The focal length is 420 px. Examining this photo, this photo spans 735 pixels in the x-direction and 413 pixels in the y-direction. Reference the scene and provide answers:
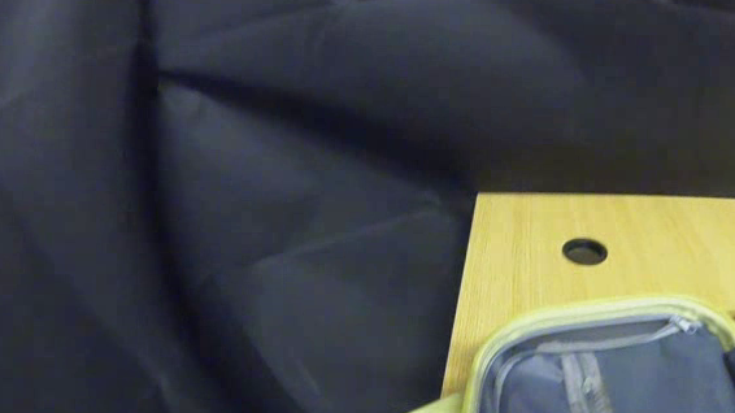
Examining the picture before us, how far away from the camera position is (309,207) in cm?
58.3

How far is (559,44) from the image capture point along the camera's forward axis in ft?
1.255

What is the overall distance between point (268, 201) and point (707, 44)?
1.981 feet

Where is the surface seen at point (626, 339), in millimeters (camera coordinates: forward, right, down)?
(278, 211, 124)

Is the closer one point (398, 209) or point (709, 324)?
point (709, 324)

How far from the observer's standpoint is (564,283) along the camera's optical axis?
1.357ft

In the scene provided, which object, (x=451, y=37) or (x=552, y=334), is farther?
(x=451, y=37)

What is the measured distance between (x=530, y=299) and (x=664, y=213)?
28.3 centimetres

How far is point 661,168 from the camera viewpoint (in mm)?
473

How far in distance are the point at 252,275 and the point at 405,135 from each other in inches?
12.31

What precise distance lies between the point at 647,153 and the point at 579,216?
0.141 meters

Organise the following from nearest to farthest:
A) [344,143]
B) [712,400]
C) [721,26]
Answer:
[712,400], [721,26], [344,143]

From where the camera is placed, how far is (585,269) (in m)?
0.427

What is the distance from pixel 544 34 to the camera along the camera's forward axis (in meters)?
0.377

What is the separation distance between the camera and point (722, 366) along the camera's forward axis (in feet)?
0.685

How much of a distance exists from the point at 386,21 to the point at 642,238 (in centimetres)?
43.4

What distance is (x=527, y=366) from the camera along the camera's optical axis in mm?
284

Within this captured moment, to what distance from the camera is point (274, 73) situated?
0.481 meters

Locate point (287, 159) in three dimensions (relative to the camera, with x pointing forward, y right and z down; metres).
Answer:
(0.563, -0.111, -0.074)

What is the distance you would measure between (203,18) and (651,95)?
555 millimetres

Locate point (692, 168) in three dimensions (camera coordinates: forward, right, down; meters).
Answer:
(0.454, 0.450, -0.077)

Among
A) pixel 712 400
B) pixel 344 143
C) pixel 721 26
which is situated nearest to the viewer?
pixel 712 400
